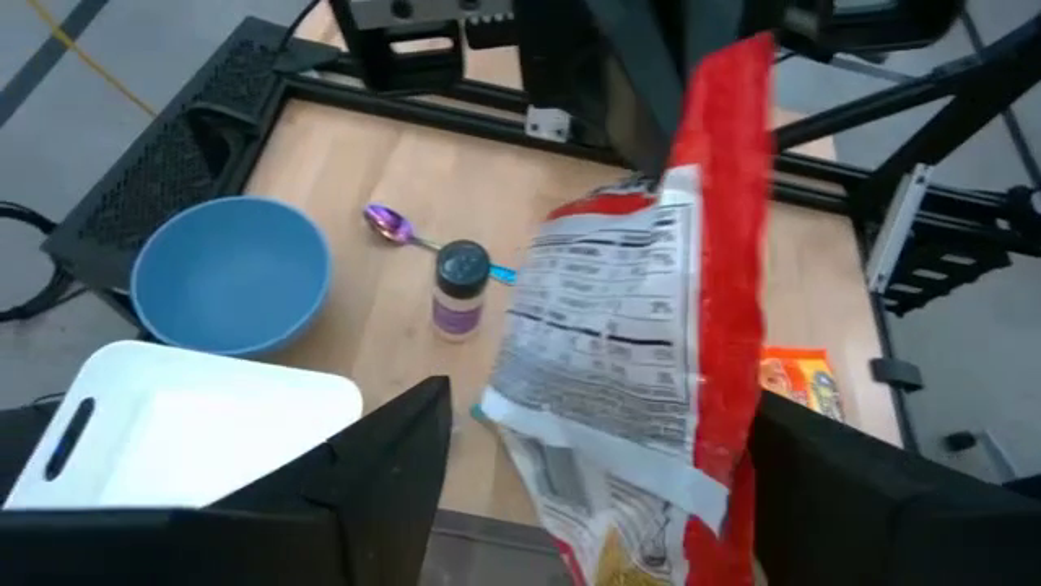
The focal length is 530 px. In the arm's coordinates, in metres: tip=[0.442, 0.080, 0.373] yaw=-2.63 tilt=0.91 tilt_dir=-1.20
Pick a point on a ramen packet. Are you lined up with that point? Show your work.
Ramen packet: pixel (653, 341)
Where the gripper would land if lowered straight down: (573, 390)
Offset right in the picture ≈ 0.009 m
Offset up in the picture ≈ 0.001 m
Picture right, in the arm's axes = (cos(yaw), sin(yaw)) = (cos(-2.63), sin(-2.63)) = (-0.872, -0.490)
Picture up, in the arm's axes = (-sin(yaw), cos(yaw)) = (0.490, -0.872)
Move = offset right × picture right + offset up × picture up = 0.009 × (-0.872, -0.490) + 0.001 × (0.490, -0.872) = (-0.007, -0.005) m
Goal = tip + move = (0.442, 0.080) + (-0.007, -0.005) = (0.435, 0.075) m
Length of the move = √((-0.007)² + (-0.005)²) = 0.009 m
Lined up (within 0.02 m)? 0.009 < 0.02, so yes
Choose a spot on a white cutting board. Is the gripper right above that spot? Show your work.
White cutting board: pixel (179, 425)
Where the gripper would land if lowered straight down: (573, 390)
Offset right in the picture ≈ -0.232 m
Offset up in the picture ≈ 0.093 m, ignoring height (the point only appears below the landing spot because of the viewpoint)
Picture right, in the arm's axes = (cos(yaw), sin(yaw)) = (cos(-2.63), sin(-2.63)) = (-0.872, -0.490)
Picture up, in the arm's axes = (-sin(yaw), cos(yaw)) = (0.490, -0.872)
Move = offset right × picture right + offset up × picture up = -0.232 × (-0.872, -0.490) + 0.093 × (0.490, -0.872) = (0.248, 0.033) m
Goal = tip + move = (0.442, 0.080) + (0.248, 0.033) = (0.690, 0.113) m
Length of the move = √(0.248² + 0.033²) = 0.250 m
Lined up (within 0.02 m)? 0.250 ≥ 0.02, so no
